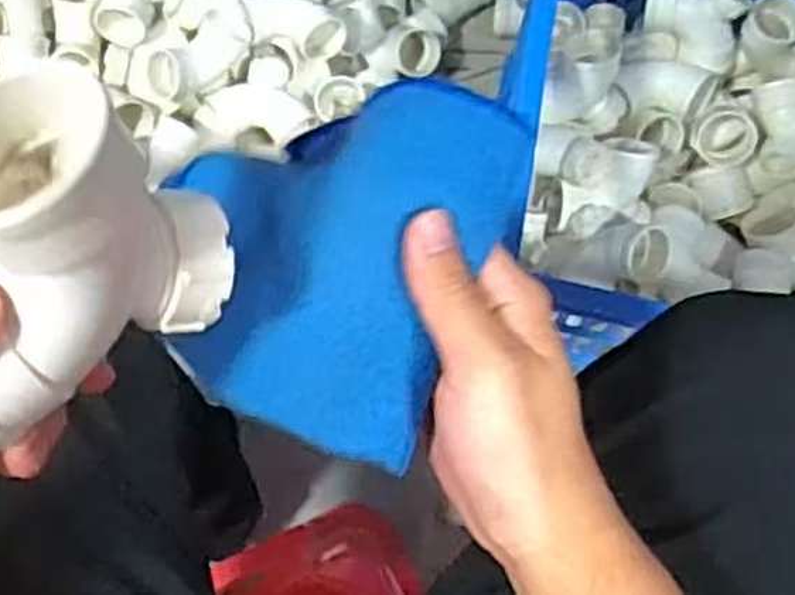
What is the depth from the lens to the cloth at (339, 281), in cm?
36.5
